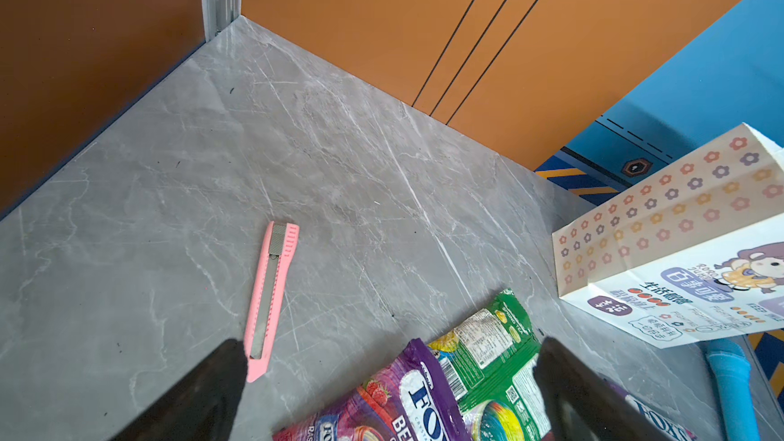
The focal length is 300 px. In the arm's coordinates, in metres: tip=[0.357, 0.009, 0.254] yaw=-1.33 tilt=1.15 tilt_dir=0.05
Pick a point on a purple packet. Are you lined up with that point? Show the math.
Purple packet: at (398, 417)
Where the gripper would land, going straight down: (282, 403)
Offset right in the picture ≈ 0.094 m
Offset up in the picture ≈ -0.011 m
Picture right, in the arm's axes = (cos(yaw), sin(yaw)) = (cos(-1.33), sin(-1.33)) = (0.238, -0.971)
Picture up, in the arm's axes = (-sin(yaw), cos(yaw)) = (0.971, 0.238)
Move = offset right × picture right + offset up × picture up = 0.094 × (0.238, -0.971) + (-0.011) × (0.971, 0.238) = (0.012, -0.094) m
Goal = tip + move = (0.357, 0.009) + (0.012, -0.094) = (0.369, -0.085) m
Distance to move = √(0.012² + (-0.094)²) = 0.095 m
Lined up (within 0.02 m)? 0.095 ≥ 0.02, so no
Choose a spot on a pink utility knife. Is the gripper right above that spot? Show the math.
Pink utility knife: at (281, 235)
Where the gripper would land, going straight down: (282, 403)
Offset right in the picture ≈ -0.032 m
Offset up in the picture ≈ 0.140 m
Picture right, in the arm's axes = (cos(yaw), sin(yaw)) = (cos(-1.33), sin(-1.33)) = (0.238, -0.971)
Picture up, in the arm's axes = (-sin(yaw), cos(yaw)) = (0.971, 0.238)
Move = offset right × picture right + offset up × picture up = -0.032 × (0.238, -0.971) + 0.140 × (0.971, 0.238) = (0.128, 0.064) m
Goal = tip + move = (0.357, 0.009) + (0.128, 0.064) = (0.485, 0.073) m
Distance to move = √(0.128² + 0.064²) = 0.143 m
Lined up (within 0.02 m)? 0.143 ≥ 0.02, so no
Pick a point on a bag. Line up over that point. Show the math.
Bag: at (701, 256)
Where the gripper would land, going straight down: (282, 403)
Offset right in the picture ≈ 0.398 m
Offset up in the picture ≈ 0.121 m
Picture right, in the arm's axes = (cos(yaw), sin(yaw)) = (cos(-1.33), sin(-1.33)) = (0.238, -0.971)
Picture up, in the arm's axes = (-sin(yaw), cos(yaw)) = (0.971, 0.238)
Move = offset right × picture right + offset up × picture up = 0.398 × (0.238, -0.971) + 0.121 × (0.971, 0.238) = (0.212, -0.358) m
Goal = tip + move = (0.357, 0.009) + (0.212, -0.358) = (0.569, -0.349) m
Distance to move = √(0.212² + (-0.358)²) = 0.416 m
Lined up to begin with (within 0.02 m)? 0.416 ≥ 0.02, so no
